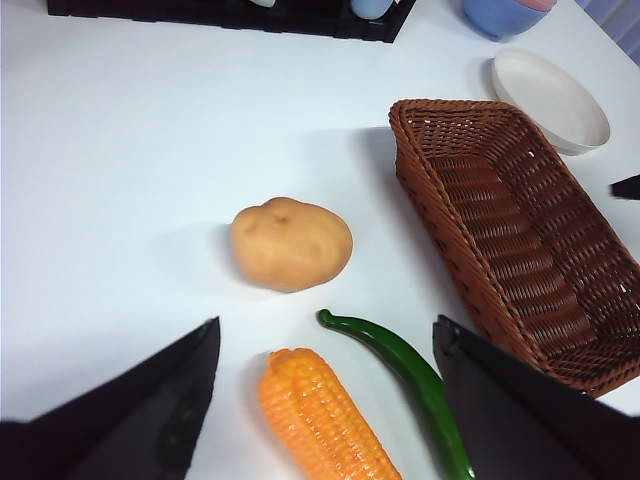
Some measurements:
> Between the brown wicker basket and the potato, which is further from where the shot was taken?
the brown wicker basket
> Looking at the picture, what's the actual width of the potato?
about 0.083 m
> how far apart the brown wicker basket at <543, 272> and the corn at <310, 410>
about 0.285 m
